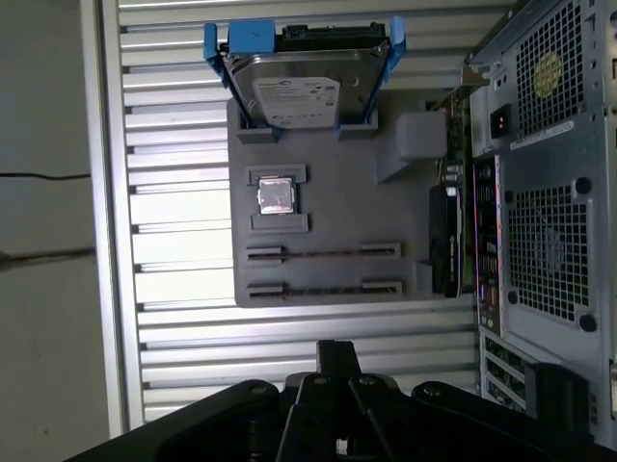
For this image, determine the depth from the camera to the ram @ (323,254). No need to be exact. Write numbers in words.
fourteen inches

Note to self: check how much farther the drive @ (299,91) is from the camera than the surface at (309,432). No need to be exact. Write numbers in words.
seven inches

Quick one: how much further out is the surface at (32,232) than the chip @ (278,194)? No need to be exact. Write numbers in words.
thirty-one inches

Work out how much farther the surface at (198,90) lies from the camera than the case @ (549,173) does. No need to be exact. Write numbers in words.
five inches

